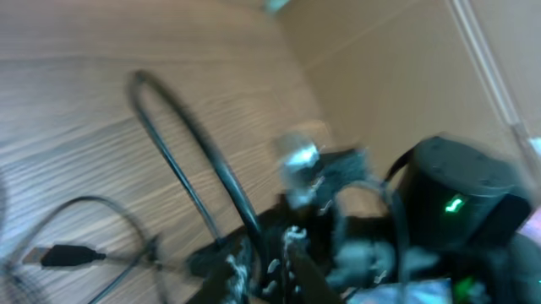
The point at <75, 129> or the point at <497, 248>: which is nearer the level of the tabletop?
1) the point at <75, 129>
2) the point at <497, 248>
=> 1)
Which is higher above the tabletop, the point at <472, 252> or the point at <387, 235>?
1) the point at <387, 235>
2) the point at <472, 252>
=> 2)
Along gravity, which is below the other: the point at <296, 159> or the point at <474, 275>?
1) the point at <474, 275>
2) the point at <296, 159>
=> 2)
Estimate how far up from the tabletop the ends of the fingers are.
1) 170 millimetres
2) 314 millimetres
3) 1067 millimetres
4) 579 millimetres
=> 2)
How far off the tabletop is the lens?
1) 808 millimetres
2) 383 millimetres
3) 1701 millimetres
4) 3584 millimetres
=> 2)
